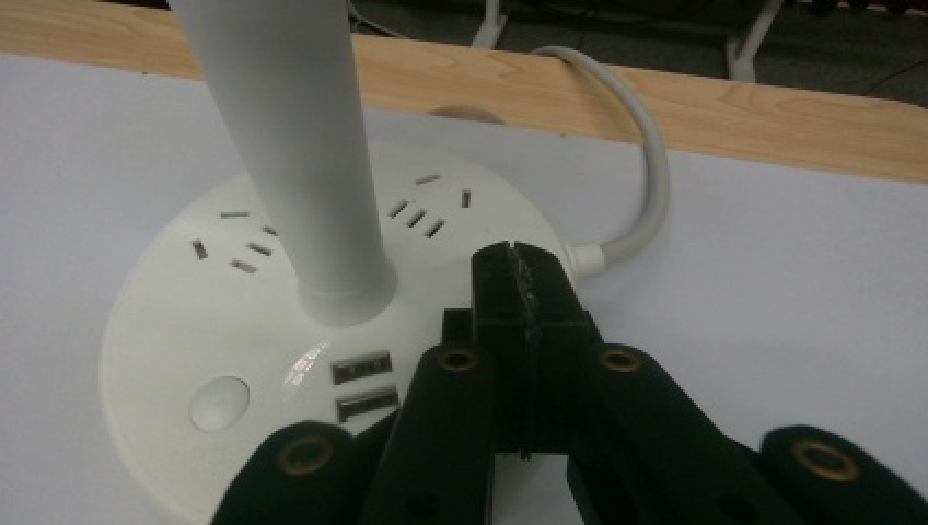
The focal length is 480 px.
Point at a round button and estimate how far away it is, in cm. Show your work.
Pixel: (219, 399)
Edge pixels: (191, 403), (248, 403)
Size in pixels = 248 - 191 = 57 px
Physical size ~ 1.2 cm
Distance from the camera = focal length * physical size / size in pixels = 480 * 1.2 / 57 = 10.1 cm
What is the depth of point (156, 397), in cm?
10.2
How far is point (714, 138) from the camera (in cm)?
23.8
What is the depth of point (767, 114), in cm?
25.1
